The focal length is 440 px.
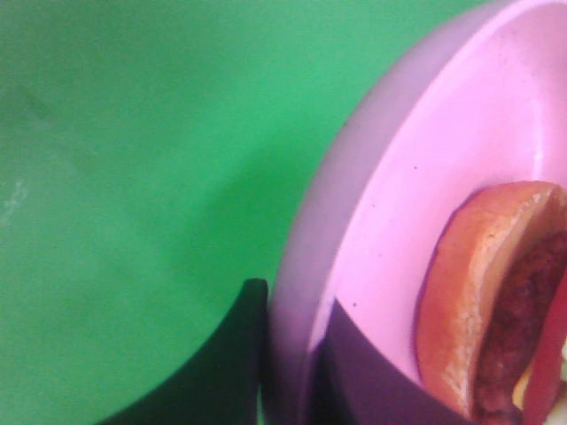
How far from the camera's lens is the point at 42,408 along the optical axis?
238 mm

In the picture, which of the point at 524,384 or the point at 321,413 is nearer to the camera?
the point at 321,413

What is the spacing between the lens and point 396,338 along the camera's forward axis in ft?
0.523

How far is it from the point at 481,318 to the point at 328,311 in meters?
0.083

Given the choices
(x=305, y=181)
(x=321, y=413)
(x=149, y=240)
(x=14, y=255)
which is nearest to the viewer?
(x=321, y=413)

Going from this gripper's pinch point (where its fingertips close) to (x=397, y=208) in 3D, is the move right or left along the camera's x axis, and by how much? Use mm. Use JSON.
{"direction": "right", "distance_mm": 38}

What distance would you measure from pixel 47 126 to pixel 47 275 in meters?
0.079

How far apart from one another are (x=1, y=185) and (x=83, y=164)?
41 mm

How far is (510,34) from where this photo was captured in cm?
14.6

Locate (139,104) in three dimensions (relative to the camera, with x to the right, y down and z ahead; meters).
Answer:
(-0.087, -0.055, 0.268)

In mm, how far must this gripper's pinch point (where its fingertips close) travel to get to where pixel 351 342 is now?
36

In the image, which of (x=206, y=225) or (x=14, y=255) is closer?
(x=14, y=255)

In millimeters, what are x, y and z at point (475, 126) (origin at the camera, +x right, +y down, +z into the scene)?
(70, -26, 163)

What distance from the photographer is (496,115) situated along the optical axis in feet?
0.546

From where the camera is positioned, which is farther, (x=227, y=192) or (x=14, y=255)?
(x=227, y=192)

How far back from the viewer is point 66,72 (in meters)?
0.242

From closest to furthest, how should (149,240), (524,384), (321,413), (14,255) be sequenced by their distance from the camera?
(321,413)
(524,384)
(14,255)
(149,240)

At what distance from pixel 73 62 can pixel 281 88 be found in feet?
0.487

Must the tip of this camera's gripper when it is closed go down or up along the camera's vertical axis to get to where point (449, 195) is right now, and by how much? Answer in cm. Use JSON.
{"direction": "up", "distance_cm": 3.2}

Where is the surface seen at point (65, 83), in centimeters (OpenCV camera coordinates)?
(-11.8, -6.1, 24.2)

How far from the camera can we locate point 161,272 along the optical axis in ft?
0.915

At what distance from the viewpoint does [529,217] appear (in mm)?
157

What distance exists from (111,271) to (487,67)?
21.9cm

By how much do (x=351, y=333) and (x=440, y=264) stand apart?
0.279ft

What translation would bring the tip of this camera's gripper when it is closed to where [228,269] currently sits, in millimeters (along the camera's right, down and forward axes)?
(-39, 20, 190)

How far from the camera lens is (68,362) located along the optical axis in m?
0.246

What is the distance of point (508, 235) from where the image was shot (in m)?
0.154
